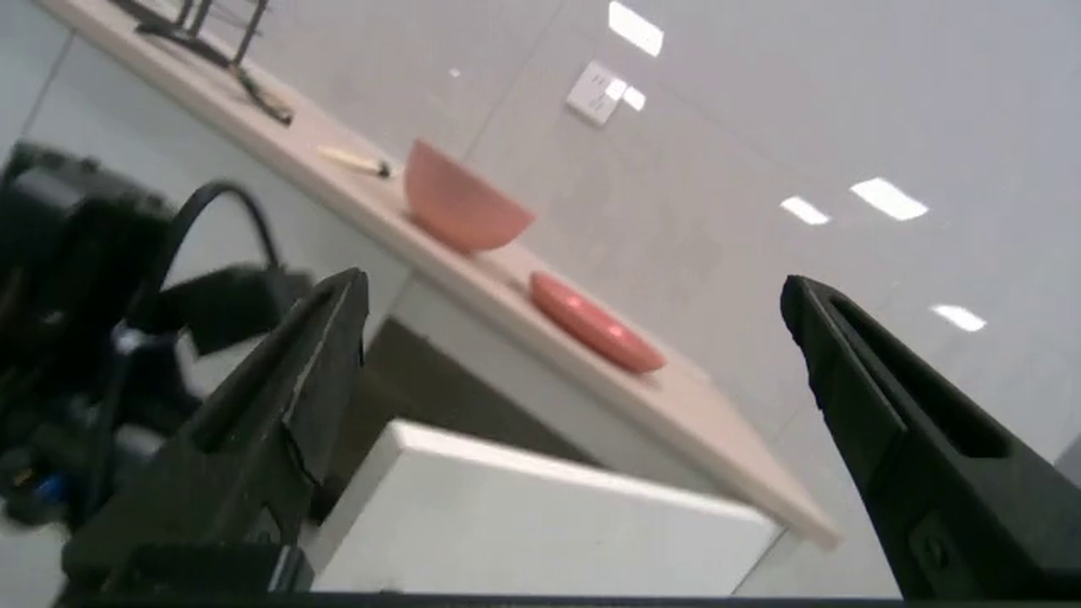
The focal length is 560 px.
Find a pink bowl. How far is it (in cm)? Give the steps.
Pixel: (467, 213)
Endpoints: (406, 173), (508, 241)
Apparent span = sqrt((508 - 406)^2 + (241 - 173)^2) = 123 px
Physical span ≈ 12.2 cm
Distance from the camera = focal length * physical span / apparent span = 560 * 12.2 / 123 = 55.5 cm
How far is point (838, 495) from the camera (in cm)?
102.4
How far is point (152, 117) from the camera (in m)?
0.51
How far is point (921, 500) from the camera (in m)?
0.08
